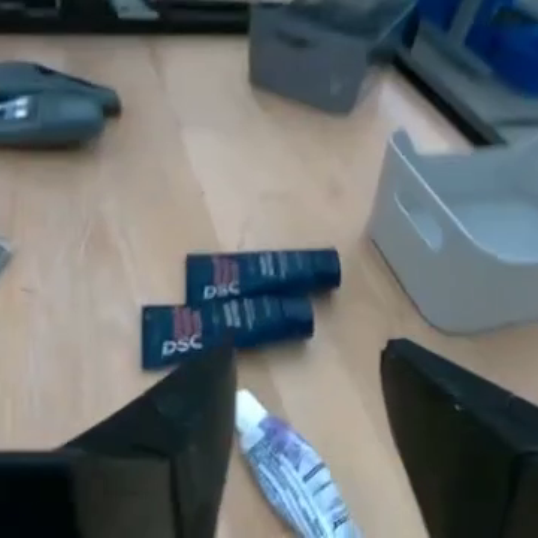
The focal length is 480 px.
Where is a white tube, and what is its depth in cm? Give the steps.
Pixel: (290, 471)
Edge pixels: (260, 485), (315, 454)
Span in the image = sqrt((315 - 260)**2 + (485 - 454)**2) = 63 px
True span ~ 3.0 cm
Depth = focal length * true span / span in the image = 480 * 3.0 / 63 = 22.9 cm
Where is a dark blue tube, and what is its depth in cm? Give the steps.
Pixel: (253, 322)
Edge pixels: (143, 338), (312, 323)
Span in the image = sqrt((312 - 143)**2 + (338 - 323)**2) = 170 px
True span ~ 10.0 cm
Depth = focal length * true span / span in the image = 480 * 10.0 / 170 = 28.2 cm
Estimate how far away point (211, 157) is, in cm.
42.7
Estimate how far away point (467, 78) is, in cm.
277.5
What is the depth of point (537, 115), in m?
2.570
